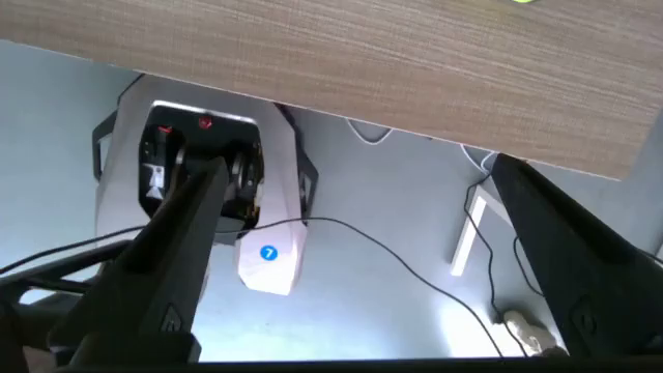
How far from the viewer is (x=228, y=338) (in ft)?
4.307

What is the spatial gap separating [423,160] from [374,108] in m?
0.786

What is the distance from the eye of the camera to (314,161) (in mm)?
1066

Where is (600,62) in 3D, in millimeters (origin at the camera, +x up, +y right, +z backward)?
(111, 247, -307)

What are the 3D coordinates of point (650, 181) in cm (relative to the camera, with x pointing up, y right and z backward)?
(0.7, 107.0, -112.6)

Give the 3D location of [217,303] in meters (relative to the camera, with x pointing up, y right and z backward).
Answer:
(-0.447, -0.428, -1.265)

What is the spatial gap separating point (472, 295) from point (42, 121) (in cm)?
153.5

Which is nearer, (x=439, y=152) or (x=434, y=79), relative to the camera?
(x=434, y=79)

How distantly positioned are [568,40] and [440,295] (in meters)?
1.092

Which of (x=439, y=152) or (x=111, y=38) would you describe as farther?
(x=439, y=152)

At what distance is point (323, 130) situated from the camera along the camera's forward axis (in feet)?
3.402

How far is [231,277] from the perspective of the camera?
1223 millimetres

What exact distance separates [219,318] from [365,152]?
0.843m

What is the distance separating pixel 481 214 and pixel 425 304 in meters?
0.394

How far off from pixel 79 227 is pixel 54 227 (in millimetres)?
85

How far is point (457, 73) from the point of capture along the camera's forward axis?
1.014 feet

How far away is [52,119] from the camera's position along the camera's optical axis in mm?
1030

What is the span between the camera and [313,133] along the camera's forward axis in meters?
1.041

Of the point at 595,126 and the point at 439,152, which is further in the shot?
the point at 439,152

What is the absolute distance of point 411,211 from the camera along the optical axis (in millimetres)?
1120

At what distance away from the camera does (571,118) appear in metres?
0.325
